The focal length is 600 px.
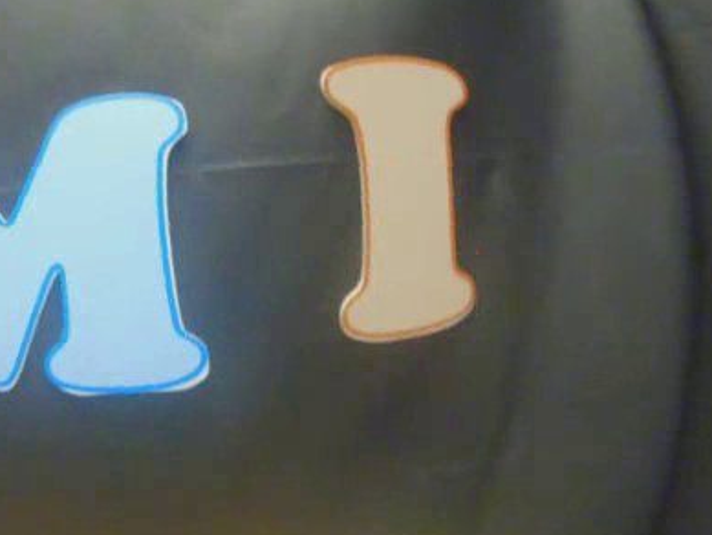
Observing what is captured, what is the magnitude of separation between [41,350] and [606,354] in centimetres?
60.8

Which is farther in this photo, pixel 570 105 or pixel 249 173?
pixel 570 105

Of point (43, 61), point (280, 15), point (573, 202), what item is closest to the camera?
point (43, 61)

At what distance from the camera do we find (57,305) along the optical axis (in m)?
0.48

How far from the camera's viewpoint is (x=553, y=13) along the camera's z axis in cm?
64.2

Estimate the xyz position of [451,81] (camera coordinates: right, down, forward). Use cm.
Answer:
(11.8, -22.5, 61.8)

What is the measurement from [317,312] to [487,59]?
38.1cm

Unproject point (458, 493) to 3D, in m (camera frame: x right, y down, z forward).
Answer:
(0.136, 0.281, 0.629)

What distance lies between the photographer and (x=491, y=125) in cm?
63.5

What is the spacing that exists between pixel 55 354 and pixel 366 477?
1.162 ft

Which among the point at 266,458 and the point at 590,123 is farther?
the point at 590,123

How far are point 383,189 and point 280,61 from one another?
0.18 m

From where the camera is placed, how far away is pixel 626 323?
2.092 ft

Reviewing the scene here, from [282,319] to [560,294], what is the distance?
0.31 m

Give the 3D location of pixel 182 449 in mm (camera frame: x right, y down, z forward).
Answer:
(-162, 202, 529)

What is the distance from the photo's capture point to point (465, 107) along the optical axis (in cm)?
62.6

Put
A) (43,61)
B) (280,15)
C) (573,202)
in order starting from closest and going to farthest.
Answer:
(43,61) < (280,15) < (573,202)

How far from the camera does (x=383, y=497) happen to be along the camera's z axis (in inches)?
23.77

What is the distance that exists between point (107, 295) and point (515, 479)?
0.51 m

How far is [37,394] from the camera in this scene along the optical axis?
0.48 m

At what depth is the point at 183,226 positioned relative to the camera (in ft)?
1.74

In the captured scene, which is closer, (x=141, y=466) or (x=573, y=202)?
(x=141, y=466)

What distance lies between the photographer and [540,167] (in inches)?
25.00
